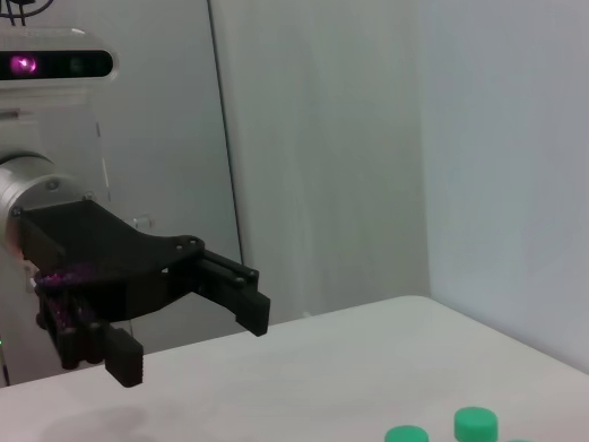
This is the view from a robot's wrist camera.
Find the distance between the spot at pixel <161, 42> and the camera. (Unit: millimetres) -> roughly 2064 mm
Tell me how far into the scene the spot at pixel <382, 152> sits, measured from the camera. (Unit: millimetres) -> roughly 1296 mm
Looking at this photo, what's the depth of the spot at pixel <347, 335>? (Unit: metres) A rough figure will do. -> roughly 0.82 m
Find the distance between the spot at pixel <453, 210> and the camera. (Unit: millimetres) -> roughly 849 mm
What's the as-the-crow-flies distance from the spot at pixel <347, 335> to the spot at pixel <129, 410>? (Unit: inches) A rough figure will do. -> roughly 11 in
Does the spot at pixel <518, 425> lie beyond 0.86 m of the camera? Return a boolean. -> false
